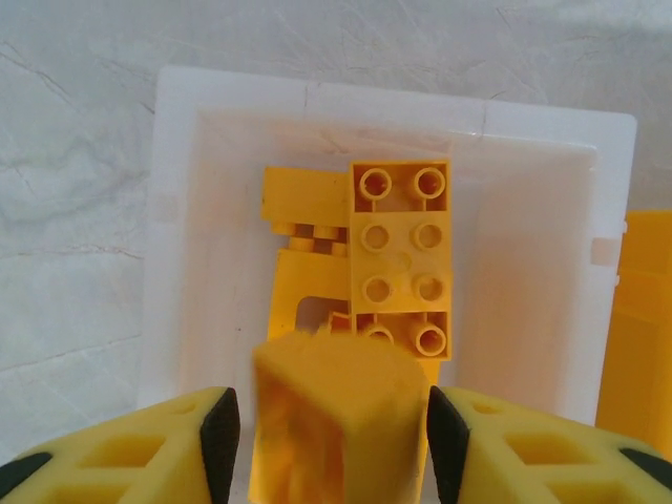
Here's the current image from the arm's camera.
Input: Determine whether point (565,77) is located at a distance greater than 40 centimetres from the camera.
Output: no
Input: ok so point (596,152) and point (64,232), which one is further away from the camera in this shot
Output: point (64,232)
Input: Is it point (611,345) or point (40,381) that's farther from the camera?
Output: point (40,381)
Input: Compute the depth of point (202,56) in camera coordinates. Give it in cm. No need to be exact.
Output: approximately 17 centimetres
